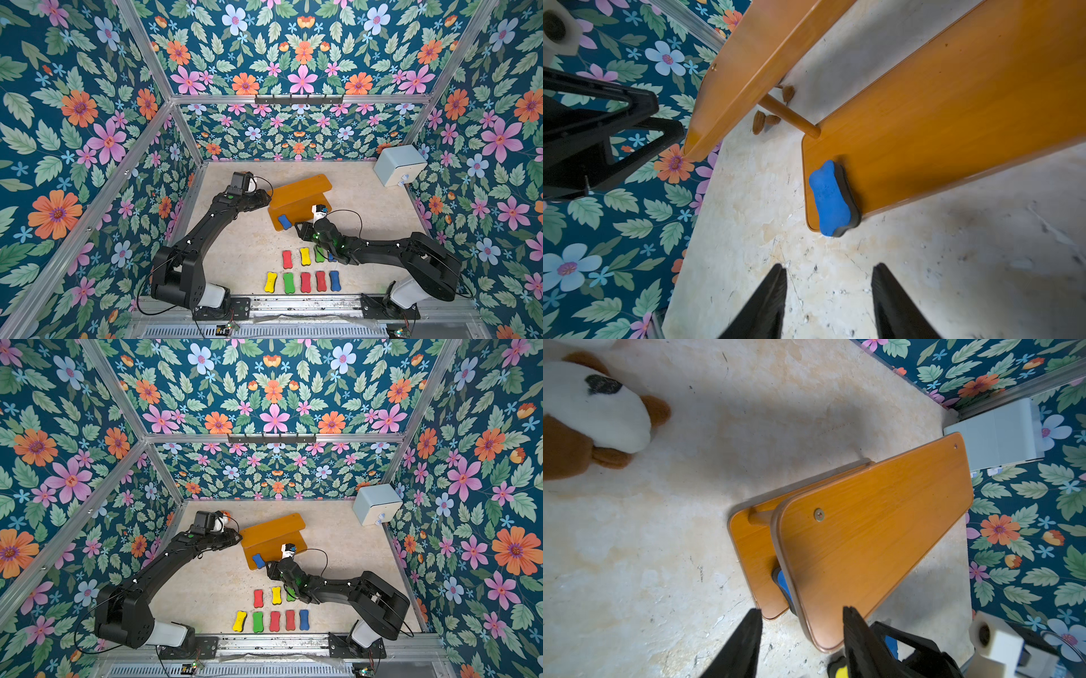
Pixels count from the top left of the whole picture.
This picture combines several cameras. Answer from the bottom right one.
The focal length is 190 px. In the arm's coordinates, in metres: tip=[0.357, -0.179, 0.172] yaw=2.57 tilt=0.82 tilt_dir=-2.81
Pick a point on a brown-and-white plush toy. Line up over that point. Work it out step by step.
Brown-and-white plush toy: pixel (586, 415)
Spot straight below the gripper: (792, 607)
Gap right in the picture: about -0.123 m
Gap up in the picture: about 0.127 m
Picture right, in the arm's axes = (cos(yaw), sin(yaw)) = (cos(2.57), sin(2.57)) = (-0.841, 0.541)
Picture up, in the arm's axes = (-sin(yaw), cos(yaw)) = (-0.541, -0.841)
Move = gap right * picture right + gap up * picture up = -0.123 * (-0.841, 0.541) + 0.127 * (-0.541, -0.841) = (0.035, -0.173) m
Target = tip + move = (0.357, -0.179) + (0.035, -0.173) = (0.392, -0.352) m
Length of the move = sqrt(0.035^2 + (-0.173)^2) = 0.177 m
Already lined up (within 0.02 m)? 0.177 >= 0.02, so no
